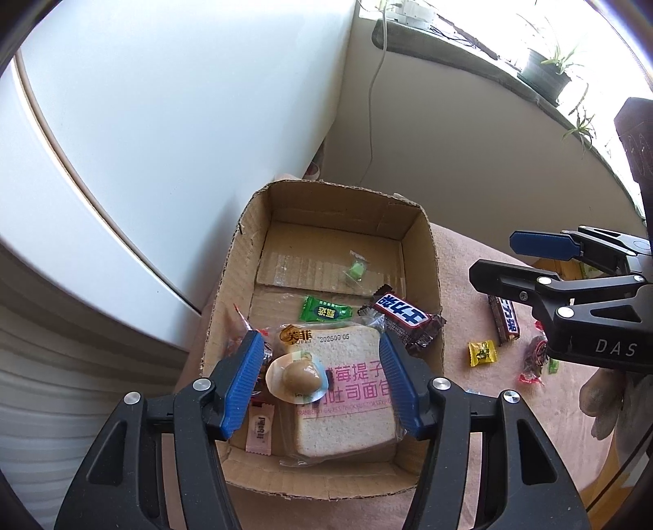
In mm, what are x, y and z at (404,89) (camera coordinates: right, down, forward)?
(196, -429, 459)

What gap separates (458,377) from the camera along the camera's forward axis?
21.8 cm

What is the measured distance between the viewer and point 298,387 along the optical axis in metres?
0.16

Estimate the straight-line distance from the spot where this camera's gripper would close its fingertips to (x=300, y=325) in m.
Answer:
0.06

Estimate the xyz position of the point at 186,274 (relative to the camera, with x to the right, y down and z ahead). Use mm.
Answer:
(-113, 4, 188)

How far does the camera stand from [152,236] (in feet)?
0.43

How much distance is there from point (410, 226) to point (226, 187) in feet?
0.62

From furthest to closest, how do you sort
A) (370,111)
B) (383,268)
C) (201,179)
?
1. (370,111)
2. (383,268)
3. (201,179)

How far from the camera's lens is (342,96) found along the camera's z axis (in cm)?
53.6

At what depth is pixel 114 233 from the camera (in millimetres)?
96

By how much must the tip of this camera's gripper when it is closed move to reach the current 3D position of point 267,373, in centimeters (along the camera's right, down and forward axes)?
(-3.7, 3.7, 3.2)

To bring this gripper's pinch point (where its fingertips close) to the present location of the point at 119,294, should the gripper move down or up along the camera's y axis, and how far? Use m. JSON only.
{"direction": "up", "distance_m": 0.021}

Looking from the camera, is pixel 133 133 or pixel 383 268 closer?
pixel 133 133

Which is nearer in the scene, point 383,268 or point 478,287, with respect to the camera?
point 478,287

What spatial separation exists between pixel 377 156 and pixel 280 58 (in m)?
0.51

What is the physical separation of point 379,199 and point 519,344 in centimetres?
25.7

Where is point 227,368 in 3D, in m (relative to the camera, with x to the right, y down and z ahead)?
(-0.036, 0.037, 0.085)

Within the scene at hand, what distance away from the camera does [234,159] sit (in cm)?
20.6

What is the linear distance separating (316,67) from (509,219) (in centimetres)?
76.2

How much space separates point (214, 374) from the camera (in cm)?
8.1

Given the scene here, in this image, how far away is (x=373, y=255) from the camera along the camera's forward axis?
0.27m

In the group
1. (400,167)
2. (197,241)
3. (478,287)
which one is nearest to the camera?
(478,287)

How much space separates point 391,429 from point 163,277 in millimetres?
204

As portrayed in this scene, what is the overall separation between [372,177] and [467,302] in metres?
0.57

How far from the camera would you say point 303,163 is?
0.46 meters

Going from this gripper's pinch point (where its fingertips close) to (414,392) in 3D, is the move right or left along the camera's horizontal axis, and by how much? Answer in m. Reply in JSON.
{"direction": "right", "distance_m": 0.030}
